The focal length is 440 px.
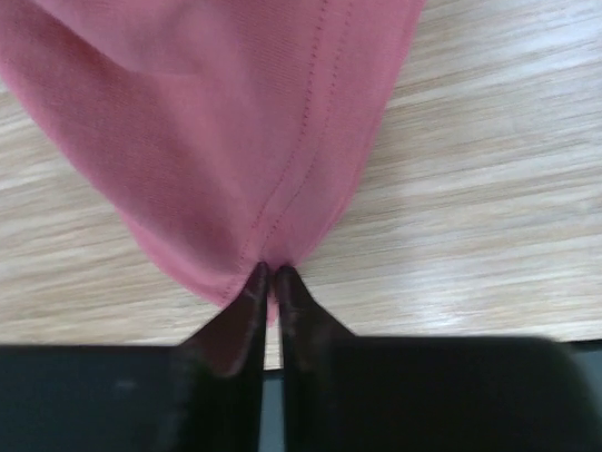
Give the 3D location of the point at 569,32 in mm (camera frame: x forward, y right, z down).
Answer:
(105, 64, -46)

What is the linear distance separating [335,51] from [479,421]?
0.099 meters

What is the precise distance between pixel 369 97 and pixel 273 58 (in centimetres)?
2.8

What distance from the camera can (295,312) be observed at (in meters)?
0.103

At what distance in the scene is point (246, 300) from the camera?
0.113 metres

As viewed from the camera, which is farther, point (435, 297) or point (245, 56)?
point (435, 297)

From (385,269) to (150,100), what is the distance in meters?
0.090

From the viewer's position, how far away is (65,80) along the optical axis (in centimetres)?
12.2

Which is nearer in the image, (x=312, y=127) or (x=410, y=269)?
(x=312, y=127)

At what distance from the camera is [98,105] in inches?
4.94

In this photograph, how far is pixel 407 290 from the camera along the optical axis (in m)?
0.149

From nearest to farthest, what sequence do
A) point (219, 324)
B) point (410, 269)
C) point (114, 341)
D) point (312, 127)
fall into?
point (219, 324)
point (312, 127)
point (410, 269)
point (114, 341)

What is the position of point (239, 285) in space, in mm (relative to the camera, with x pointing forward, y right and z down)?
(152, -21, 21)

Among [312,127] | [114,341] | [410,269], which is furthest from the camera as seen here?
[114,341]

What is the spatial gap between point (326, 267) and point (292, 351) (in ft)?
0.234

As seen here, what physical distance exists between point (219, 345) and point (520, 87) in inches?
3.80

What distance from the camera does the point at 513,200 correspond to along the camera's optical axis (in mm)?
128

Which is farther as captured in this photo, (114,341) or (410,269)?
(114,341)

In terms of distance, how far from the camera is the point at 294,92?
118 mm

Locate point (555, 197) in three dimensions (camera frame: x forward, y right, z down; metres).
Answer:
(0.126, 0.072, -0.008)

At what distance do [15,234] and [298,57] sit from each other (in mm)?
124

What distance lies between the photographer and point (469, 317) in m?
0.152

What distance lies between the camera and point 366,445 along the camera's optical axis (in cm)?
3.0
